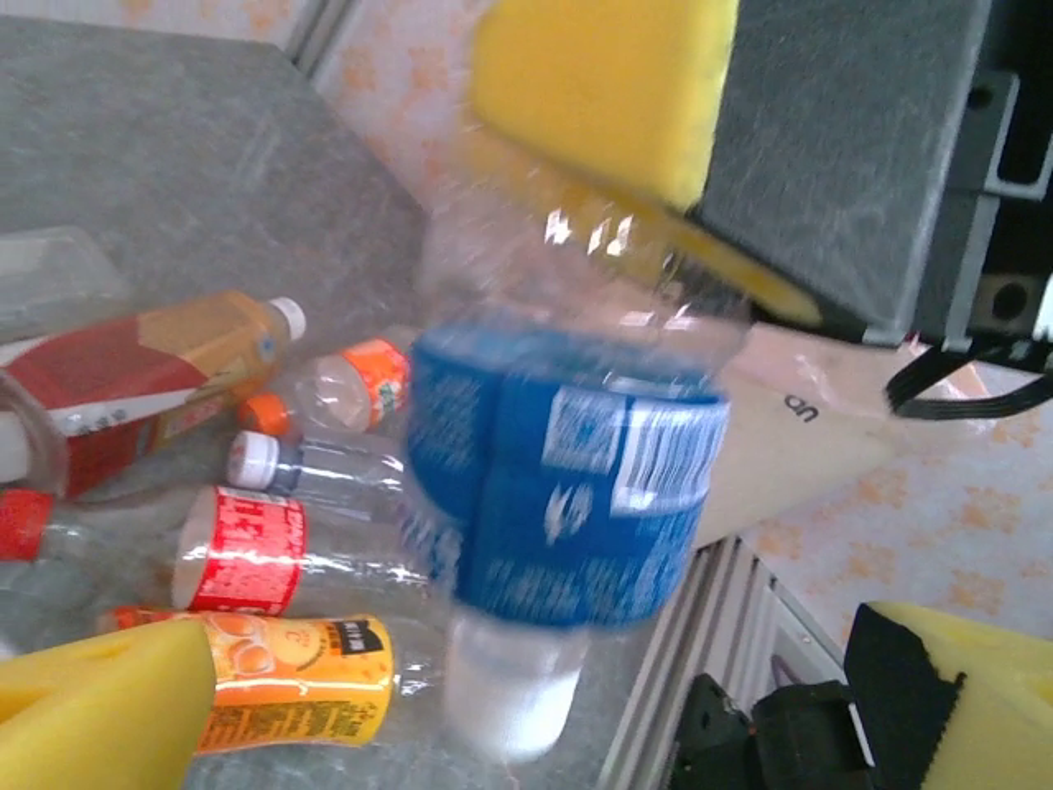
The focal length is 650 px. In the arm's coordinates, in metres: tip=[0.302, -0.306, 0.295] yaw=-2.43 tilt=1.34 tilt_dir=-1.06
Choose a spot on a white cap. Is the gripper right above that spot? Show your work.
White cap: pixel (254, 451)
Spot straight below the gripper: below the picture
Error right in the picture: about -0.007 m
Error up in the picture: about 0.196 m
Picture right, in the arm's axes = (cos(yaw), sin(yaw)) = (cos(-2.43), sin(-2.43)) = (-0.757, -0.653)
Picture up, in the arm's axes = (-sin(yaw), cos(yaw)) = (0.653, -0.757)
Move = error right * picture right + error up * picture up = -0.007 * (-0.757, -0.653) + 0.196 * (0.653, -0.757) = (0.133, -0.144) m
New position = tip + move = (0.302, -0.306) + (0.133, -0.144) = (0.435, -0.450) m
Distance to move = sqrt(0.133^2 + (-0.144)^2) = 0.196 m
Lined up (within 0.02 m)? 0.196 >= 0.02, so no
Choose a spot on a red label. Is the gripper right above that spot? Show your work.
Red label: pixel (257, 550)
Spot straight below the gripper: below the picture
Error right in the picture: about 0.010 m
Error up in the picture: about 0.129 m
Picture right, in the arm's axes = (cos(yaw), sin(yaw)) = (cos(-2.43), sin(-2.43)) = (-0.757, -0.653)
Picture up, in the arm's axes = (-sin(yaw), cos(yaw)) = (0.653, -0.757)
Move = error right * picture right + error up * picture up = 0.010 * (-0.757, -0.653) + 0.129 * (0.653, -0.757) = (0.077, -0.104) m
New position = tip + move = (0.302, -0.306) + (0.077, -0.104) = (0.379, -0.410) m
Distance to move = sqrt(0.077^2 + (-0.104)^2) = 0.129 m
Lined up (within 0.02 m)? 0.129 >= 0.02, so no
